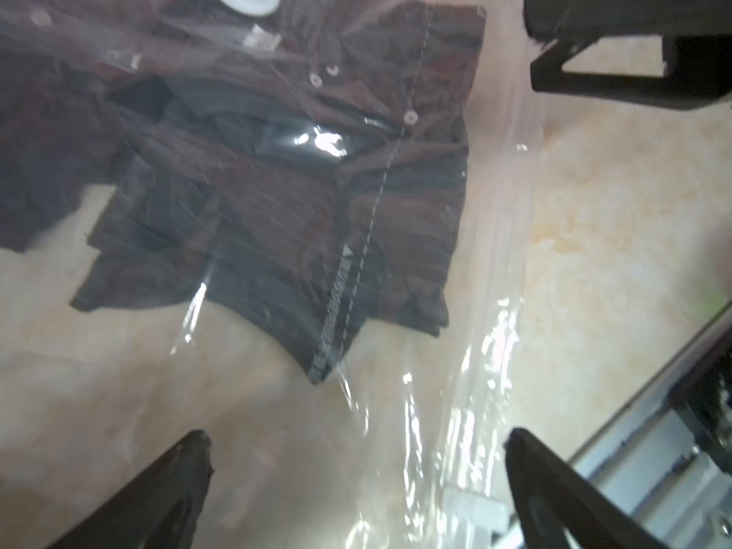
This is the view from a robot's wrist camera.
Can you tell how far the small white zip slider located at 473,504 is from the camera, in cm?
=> It's roughly 18.8 cm from the lens.
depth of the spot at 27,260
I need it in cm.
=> Looks like 17.6 cm.
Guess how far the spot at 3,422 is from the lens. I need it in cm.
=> 15.4 cm from the camera.
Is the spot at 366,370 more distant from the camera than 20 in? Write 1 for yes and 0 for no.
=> 0
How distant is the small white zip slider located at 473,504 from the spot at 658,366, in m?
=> The distance is about 0.181 m.
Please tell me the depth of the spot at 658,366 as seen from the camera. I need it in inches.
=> Close to 9.7 in.
